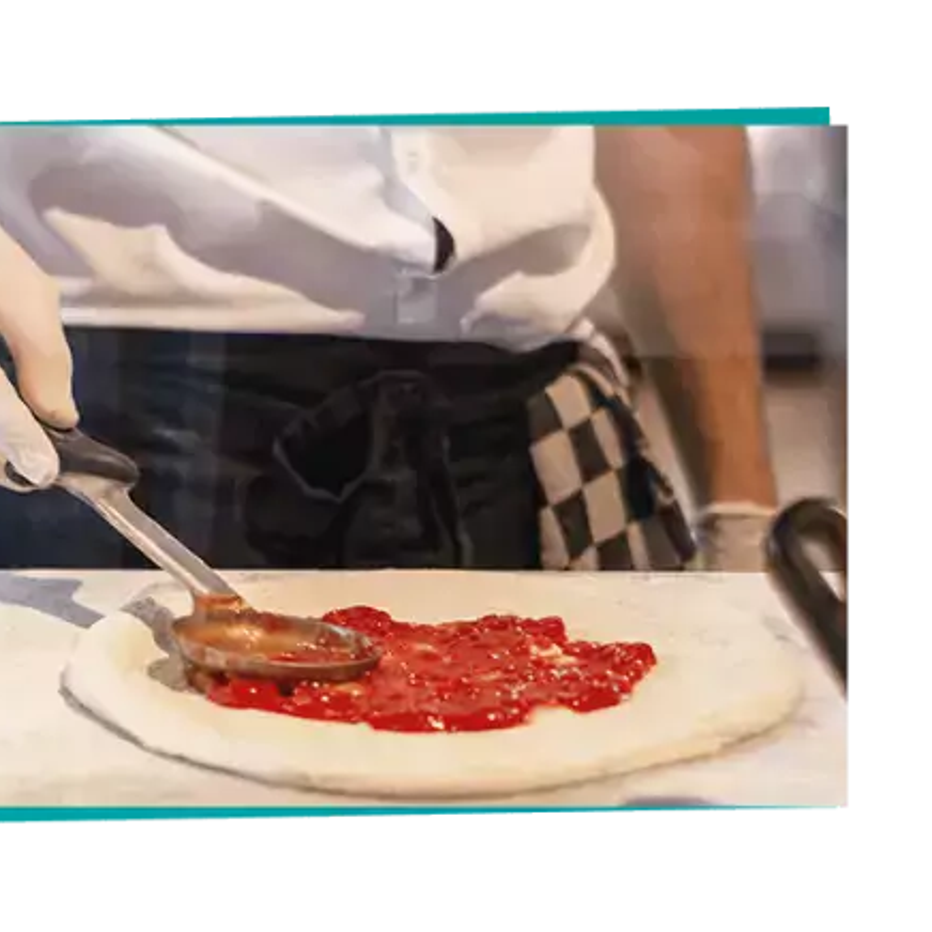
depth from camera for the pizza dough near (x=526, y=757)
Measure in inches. 33 in
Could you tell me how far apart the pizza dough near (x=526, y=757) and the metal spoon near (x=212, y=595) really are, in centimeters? 18 cm
